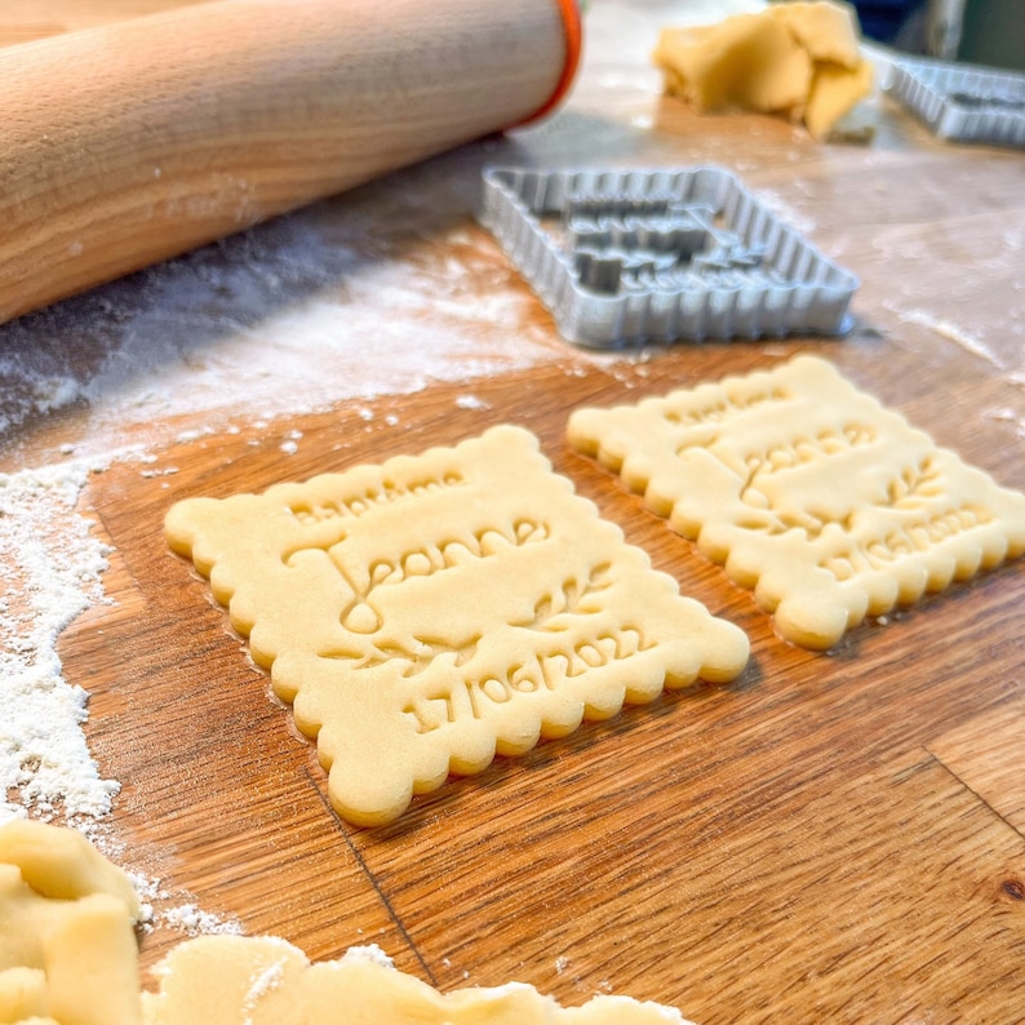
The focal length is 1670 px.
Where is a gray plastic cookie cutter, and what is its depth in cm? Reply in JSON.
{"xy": [660, 257], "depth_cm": 38.3}
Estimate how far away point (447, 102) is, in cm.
40.6
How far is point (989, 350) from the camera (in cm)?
38.3
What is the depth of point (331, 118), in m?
0.37
